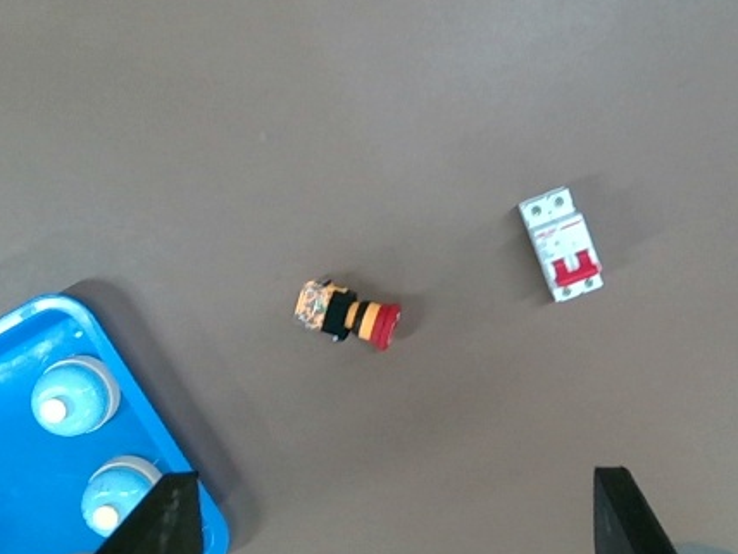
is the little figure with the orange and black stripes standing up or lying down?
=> lying down
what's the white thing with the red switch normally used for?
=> cutting off an electrical circuit
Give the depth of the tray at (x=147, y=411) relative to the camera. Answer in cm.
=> 55.8
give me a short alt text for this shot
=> A small striped figure and a white and red switch module lie on a grey surface near a blue tray holding two light-blue domed objects.
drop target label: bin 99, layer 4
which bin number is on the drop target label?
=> 99
